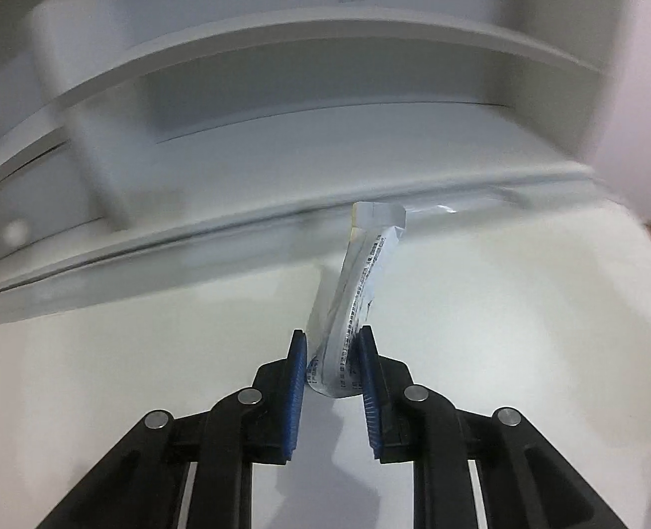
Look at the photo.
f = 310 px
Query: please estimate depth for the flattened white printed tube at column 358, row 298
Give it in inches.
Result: 5.1 inches
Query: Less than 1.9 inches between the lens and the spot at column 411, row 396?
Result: no
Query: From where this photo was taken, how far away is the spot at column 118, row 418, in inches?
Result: 4.9 inches
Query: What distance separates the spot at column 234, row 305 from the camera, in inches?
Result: 6.7 inches
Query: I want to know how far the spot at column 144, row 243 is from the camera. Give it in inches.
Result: 8.0 inches
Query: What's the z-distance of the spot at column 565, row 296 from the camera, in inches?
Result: 6.3 inches
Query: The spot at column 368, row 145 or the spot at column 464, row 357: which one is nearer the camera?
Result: the spot at column 464, row 357
